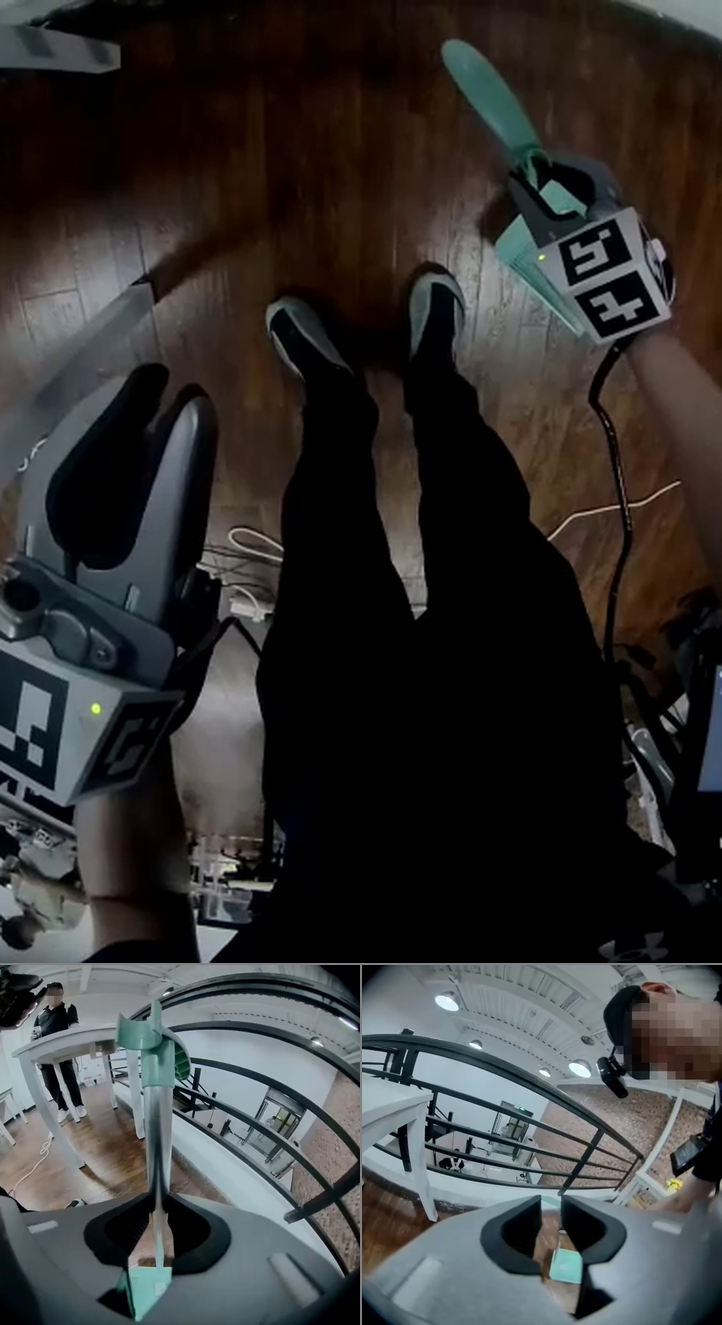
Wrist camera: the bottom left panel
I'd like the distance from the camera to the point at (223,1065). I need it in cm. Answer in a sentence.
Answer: Relative to the camera, the point at (223,1065) sits at a depth of 39.1 cm.
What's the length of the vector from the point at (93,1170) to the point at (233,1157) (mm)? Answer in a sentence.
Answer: The point at (93,1170) and the point at (233,1157) sit about 918 mm from each other.
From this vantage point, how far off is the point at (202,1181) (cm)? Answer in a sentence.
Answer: Along the camera's viewing axis, the point at (202,1181) is 64.1 cm out.
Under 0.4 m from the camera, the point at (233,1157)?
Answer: no
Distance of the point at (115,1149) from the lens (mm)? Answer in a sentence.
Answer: In this image, the depth of the point at (115,1149) is roughly 712 mm.
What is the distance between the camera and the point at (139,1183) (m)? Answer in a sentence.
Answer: The range from the camera to the point at (139,1183) is 0.566 m.
